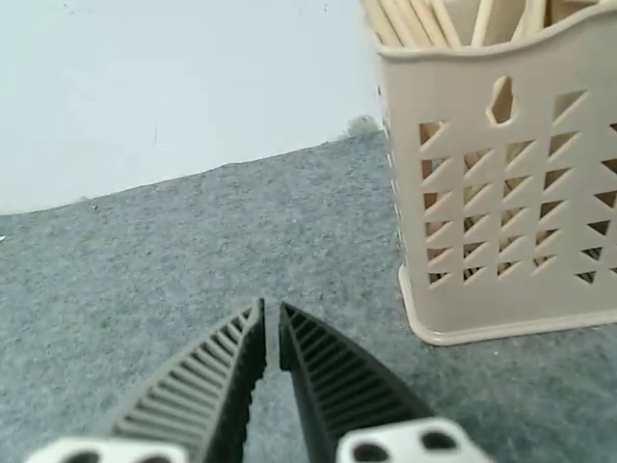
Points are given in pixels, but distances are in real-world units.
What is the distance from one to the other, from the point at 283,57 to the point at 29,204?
1.069 feet

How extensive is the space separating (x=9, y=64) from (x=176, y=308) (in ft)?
0.900

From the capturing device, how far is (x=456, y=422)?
21.2cm

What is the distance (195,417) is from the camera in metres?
0.082

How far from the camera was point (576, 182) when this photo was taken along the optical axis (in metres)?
0.183

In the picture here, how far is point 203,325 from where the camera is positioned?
30.1 centimetres

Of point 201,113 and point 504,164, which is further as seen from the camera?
point 201,113

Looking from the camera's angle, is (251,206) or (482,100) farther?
(251,206)

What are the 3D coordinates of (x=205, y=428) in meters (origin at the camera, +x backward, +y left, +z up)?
(-0.079, 0.018, -0.036)

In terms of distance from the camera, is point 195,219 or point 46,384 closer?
point 46,384

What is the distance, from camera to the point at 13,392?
0.294m

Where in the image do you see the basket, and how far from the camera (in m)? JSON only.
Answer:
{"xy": [502, 221], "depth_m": 0.201}

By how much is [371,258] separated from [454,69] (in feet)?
0.577

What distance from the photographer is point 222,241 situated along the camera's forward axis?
1.228 feet

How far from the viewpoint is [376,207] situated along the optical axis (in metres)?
0.361

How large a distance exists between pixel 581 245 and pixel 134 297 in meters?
0.301

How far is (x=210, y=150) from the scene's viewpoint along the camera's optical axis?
1.526ft

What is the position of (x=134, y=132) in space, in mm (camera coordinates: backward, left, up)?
(-443, 175, 101)
